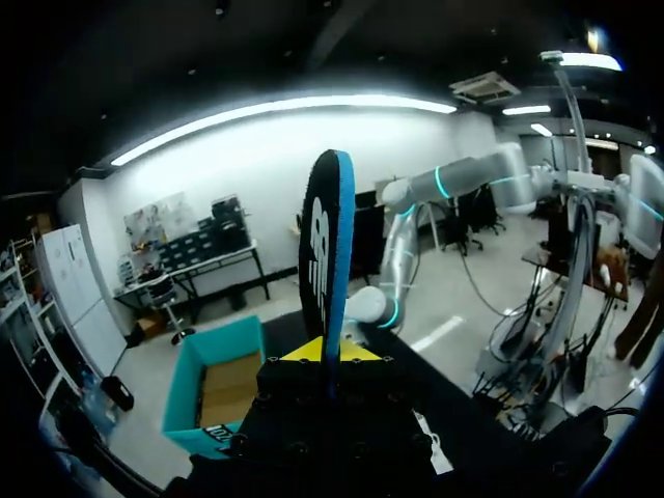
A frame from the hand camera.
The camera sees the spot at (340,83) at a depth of 250.0 centimetres.
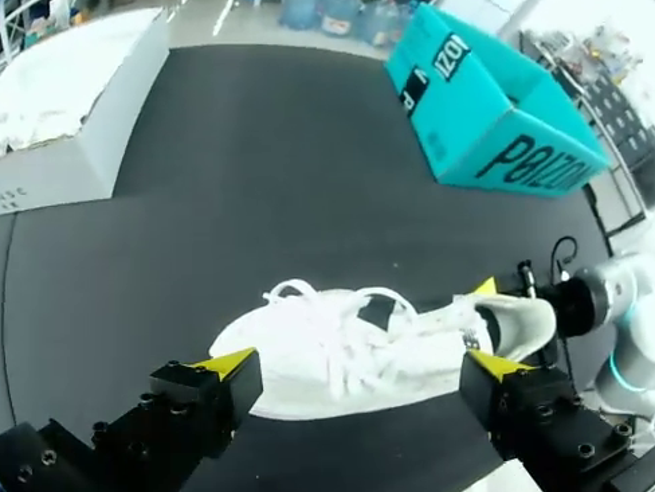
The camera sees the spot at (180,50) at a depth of 35.0 centimetres.
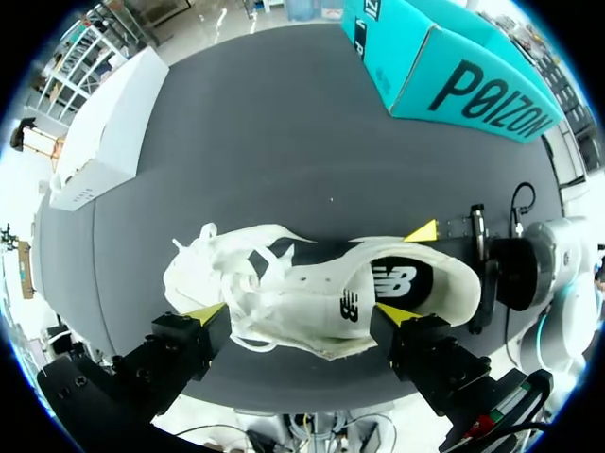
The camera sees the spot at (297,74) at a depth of 23.3 centimetres.
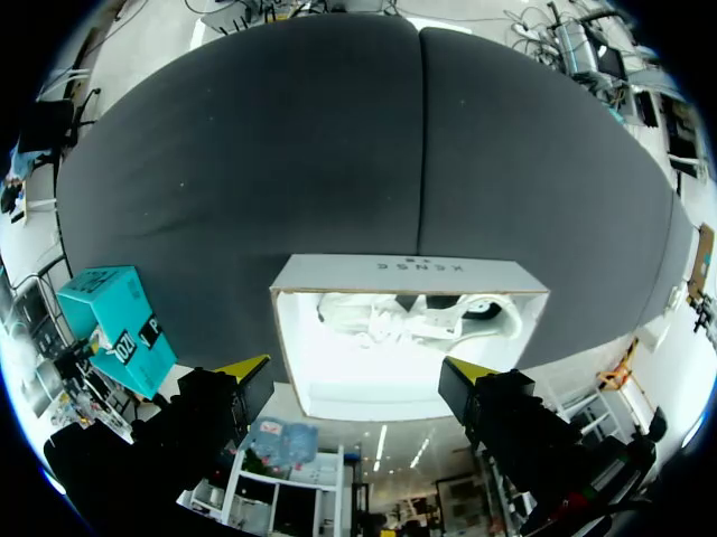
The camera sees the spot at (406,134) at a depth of 27.0 centimetres.
